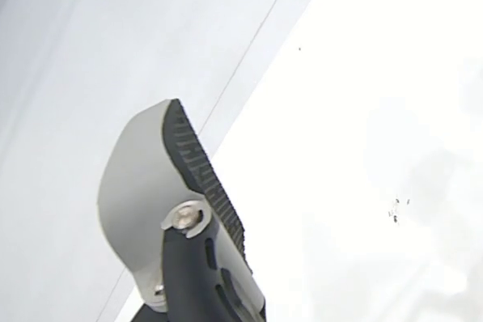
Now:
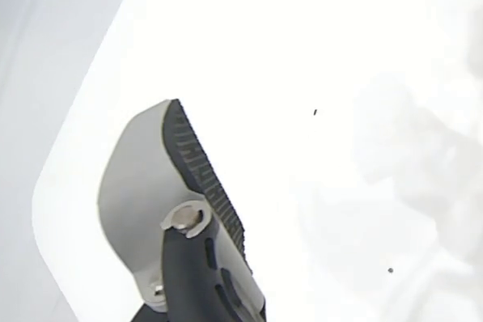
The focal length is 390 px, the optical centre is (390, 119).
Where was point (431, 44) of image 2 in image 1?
out of view
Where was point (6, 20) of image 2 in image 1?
out of view
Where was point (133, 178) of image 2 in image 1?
on the gripper
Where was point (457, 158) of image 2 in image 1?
out of view
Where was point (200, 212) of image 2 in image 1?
on the gripper
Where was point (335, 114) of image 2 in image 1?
out of view
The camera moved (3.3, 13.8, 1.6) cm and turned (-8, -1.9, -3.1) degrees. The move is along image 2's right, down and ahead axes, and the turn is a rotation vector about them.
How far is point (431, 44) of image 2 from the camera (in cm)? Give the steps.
Same point in image 1: out of view, so can't triangulate
Estimated depth ≈ 20.0 cm
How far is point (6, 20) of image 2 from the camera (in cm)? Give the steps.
Same point in image 1: out of view, so can't triangulate
Estimated depth ≈ 150.7 cm
